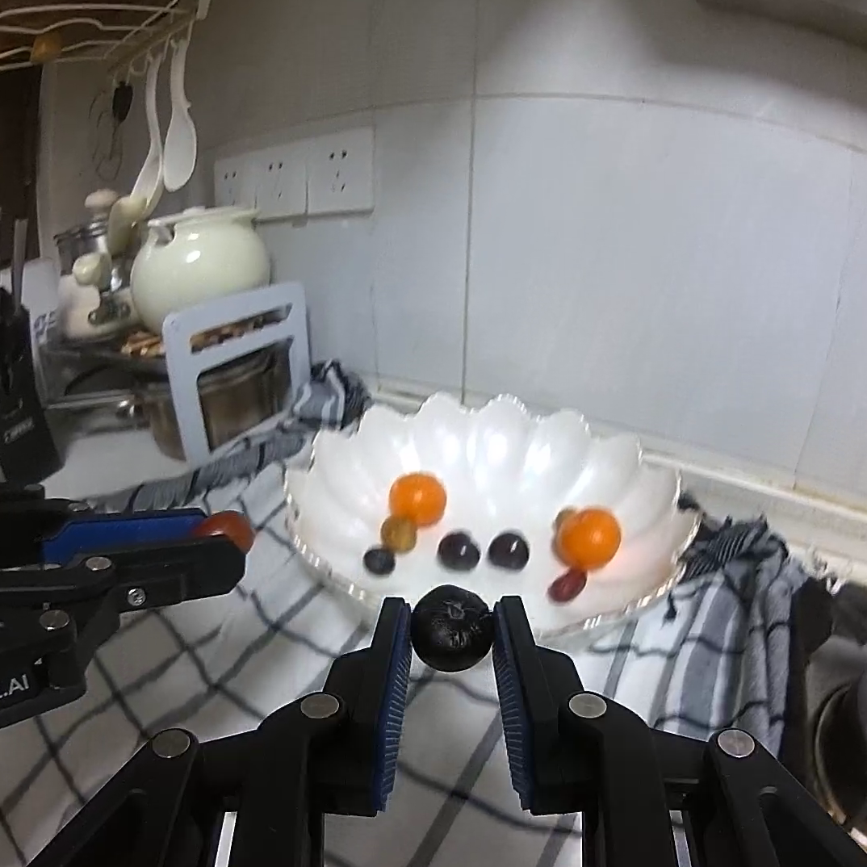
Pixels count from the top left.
Q1. How do the dark round fruit at pixel (453, 627) and the bowl at pixel (645, 477) compare, which is closer to the camera? Reply in plain English.
A1. Of the dark round fruit at pixel (453, 627) and the bowl at pixel (645, 477), the camera is closer to the dark round fruit.

